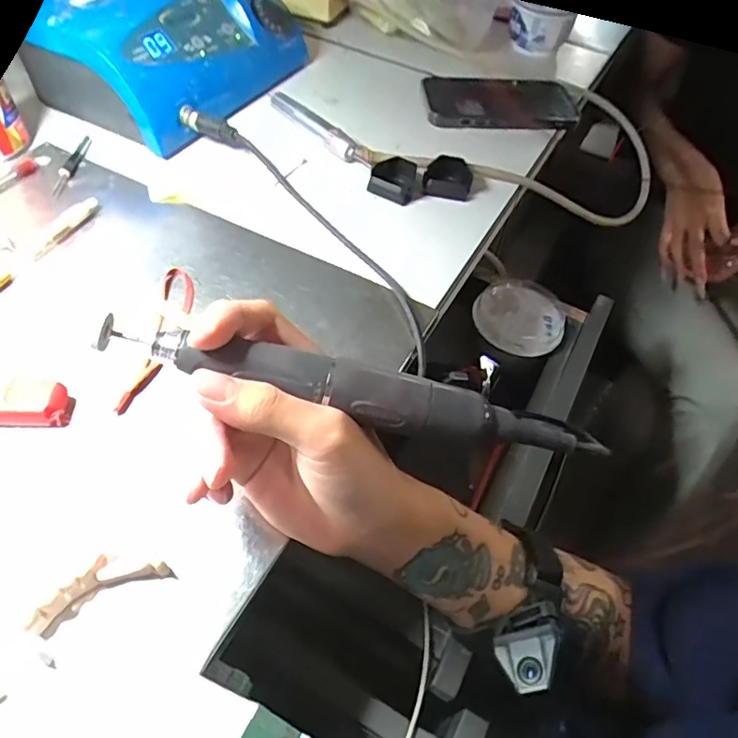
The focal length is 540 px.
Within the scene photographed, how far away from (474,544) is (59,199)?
0.386 metres

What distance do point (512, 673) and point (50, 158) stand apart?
0.497 metres

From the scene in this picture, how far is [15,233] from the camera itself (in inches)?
15.01

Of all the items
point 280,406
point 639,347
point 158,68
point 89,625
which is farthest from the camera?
point 639,347

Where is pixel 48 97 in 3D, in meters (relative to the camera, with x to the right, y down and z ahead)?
(-0.286, -0.242, 0.484)

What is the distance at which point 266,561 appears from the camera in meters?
0.260

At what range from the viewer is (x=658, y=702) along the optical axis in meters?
0.289

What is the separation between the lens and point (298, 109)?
0.496 metres

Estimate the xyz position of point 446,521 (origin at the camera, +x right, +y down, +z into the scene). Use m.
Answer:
(0.039, 0.076, 0.271)

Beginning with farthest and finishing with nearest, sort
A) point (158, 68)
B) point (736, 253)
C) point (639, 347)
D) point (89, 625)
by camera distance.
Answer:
point (639, 347) → point (736, 253) → point (158, 68) → point (89, 625)

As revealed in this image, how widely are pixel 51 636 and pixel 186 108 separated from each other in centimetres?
40.2

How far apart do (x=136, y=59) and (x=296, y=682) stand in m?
0.466

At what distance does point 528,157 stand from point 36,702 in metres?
0.674

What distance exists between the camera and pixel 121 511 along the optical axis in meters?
0.267

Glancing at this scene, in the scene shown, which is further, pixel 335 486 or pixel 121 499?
pixel 121 499

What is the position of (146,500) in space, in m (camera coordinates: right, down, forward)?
(-0.111, 0.065, 0.270)

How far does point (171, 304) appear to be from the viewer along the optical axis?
0.343 meters

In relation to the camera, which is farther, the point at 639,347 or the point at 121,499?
the point at 639,347

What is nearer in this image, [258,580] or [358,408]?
[358,408]

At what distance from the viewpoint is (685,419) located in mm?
648

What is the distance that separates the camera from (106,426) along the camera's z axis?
0.971ft

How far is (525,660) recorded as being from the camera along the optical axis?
25.3 cm

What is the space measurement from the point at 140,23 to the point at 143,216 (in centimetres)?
16.9
